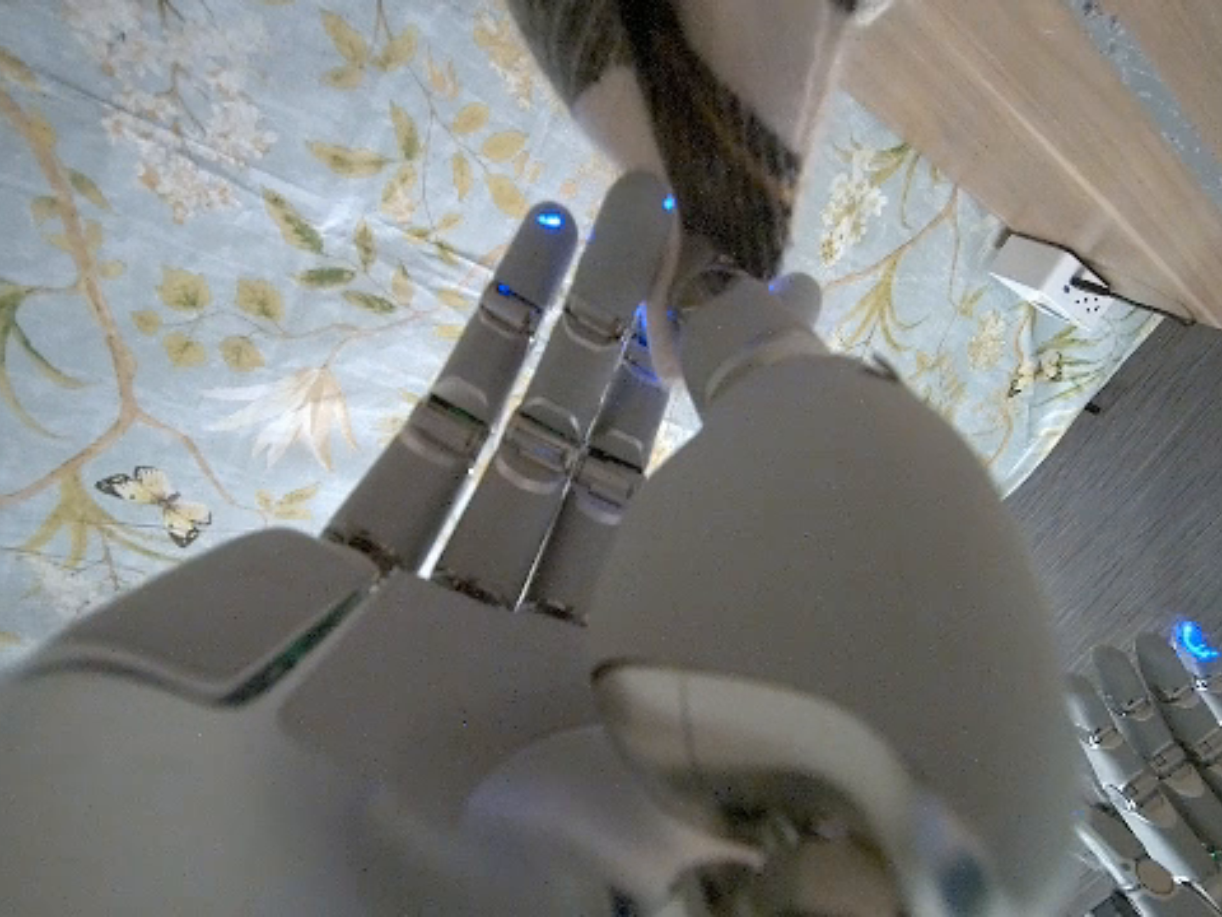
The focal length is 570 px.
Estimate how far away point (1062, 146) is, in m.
0.398
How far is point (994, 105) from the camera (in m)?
0.392
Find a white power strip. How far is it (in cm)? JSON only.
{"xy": [1034, 266], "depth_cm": 63.7}
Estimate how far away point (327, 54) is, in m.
0.382
